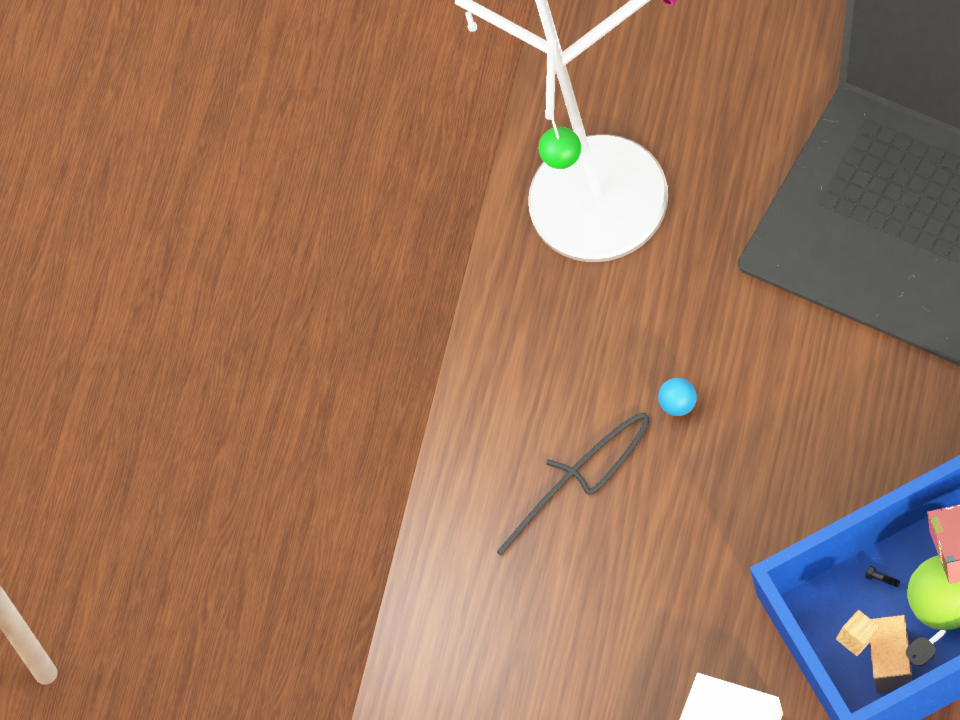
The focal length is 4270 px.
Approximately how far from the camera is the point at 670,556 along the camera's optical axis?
437.4 centimetres

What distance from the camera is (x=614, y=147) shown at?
15.001ft

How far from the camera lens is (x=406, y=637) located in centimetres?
438.2

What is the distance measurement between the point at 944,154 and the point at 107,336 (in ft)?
4.130

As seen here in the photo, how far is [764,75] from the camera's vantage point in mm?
4597

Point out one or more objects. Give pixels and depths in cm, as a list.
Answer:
- ball [560, 148]: 425.1 cm
- bolt [881, 577]: 431.4 cm

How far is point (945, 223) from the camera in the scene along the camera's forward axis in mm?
4474

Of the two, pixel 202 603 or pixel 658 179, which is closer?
pixel 658 179

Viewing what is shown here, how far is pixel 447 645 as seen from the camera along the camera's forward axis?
14.339ft

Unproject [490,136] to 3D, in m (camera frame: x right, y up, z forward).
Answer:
(0.013, 0.280, 5.344)

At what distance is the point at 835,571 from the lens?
433.5 cm

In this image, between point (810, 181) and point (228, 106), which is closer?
point (810, 181)

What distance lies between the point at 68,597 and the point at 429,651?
2.981 ft

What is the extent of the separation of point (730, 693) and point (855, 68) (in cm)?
71.8

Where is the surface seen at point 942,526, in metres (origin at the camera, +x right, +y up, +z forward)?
(0.460, -0.166, 4.241)

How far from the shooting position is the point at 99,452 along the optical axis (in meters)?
5.240

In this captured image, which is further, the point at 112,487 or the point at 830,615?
the point at 112,487

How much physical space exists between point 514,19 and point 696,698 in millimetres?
1402
